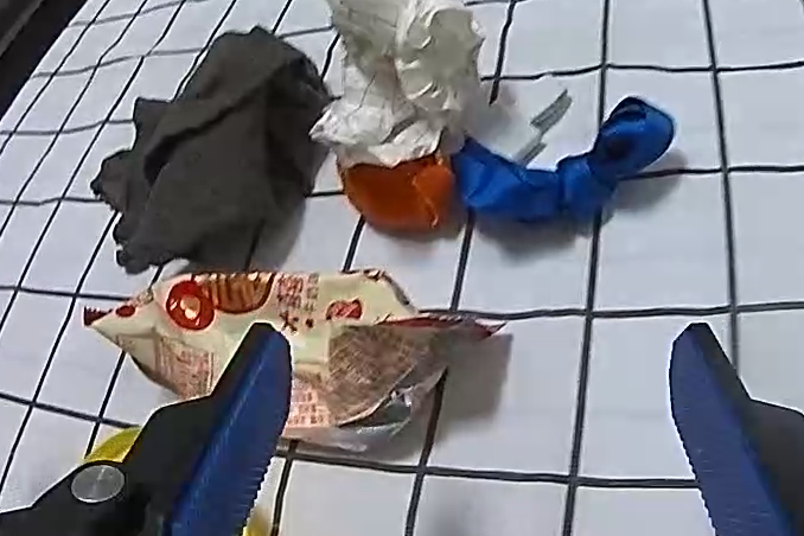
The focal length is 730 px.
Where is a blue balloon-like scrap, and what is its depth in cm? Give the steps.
Pixel: (565, 171)
Opposite edges: (461, 202), (671, 143)
Size in the image = sqrt((671 - 461)**2 + (202 - 143)**2) = 218 px
Physical size ~ 6.2 cm
Depth = focal length * physical size / size in the image = 730 * 6.2 / 218 = 20.8 cm
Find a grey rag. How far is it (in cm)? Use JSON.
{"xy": [221, 153], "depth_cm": 22.1}
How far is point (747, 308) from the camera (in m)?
0.18
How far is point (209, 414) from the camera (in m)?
0.09
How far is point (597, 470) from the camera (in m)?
0.16
